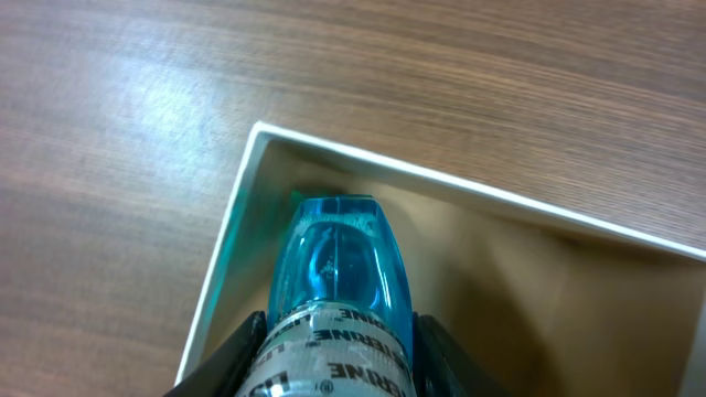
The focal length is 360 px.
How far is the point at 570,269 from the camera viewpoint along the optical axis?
225 mm

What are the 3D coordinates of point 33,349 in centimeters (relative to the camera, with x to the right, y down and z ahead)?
(-21.2, 10.2, 23.8)

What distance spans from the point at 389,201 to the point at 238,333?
0.164m

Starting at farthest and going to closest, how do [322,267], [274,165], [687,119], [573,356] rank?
[687,119] > [573,356] > [274,165] > [322,267]

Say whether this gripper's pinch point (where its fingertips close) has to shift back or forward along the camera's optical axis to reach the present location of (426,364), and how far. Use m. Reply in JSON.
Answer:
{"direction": "back", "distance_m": 0.018}

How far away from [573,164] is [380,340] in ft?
0.716

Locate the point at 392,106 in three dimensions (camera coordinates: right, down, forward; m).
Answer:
(0.028, -0.059, 0.233)

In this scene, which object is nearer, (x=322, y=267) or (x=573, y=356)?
(x=322, y=267)

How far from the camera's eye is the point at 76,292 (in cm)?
23.8

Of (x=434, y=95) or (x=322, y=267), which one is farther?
(x=434, y=95)

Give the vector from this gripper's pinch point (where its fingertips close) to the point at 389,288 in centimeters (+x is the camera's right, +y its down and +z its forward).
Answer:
(1.0, -1.3, -0.8)

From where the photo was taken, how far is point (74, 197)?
0.784 ft

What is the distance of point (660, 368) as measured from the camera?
13.9 cm

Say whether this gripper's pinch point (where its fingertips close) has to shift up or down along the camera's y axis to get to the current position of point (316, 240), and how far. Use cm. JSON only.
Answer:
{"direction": "up", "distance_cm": 2.4}

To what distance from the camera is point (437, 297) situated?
229 millimetres

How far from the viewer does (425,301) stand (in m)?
0.229

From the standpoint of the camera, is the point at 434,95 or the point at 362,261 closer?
the point at 362,261

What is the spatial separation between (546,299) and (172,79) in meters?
0.284

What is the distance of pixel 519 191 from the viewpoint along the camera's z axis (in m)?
0.229

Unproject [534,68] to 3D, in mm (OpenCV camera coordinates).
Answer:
(120, -84, 231)

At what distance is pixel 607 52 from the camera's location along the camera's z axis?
229 millimetres

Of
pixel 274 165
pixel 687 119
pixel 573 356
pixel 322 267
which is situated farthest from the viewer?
pixel 687 119

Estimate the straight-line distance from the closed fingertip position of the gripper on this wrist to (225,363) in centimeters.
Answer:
3.8

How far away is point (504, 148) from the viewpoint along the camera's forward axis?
230 millimetres

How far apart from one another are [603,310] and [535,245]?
0.192 feet

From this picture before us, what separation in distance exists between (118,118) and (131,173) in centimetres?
3.9

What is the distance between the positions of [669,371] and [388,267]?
0.133m
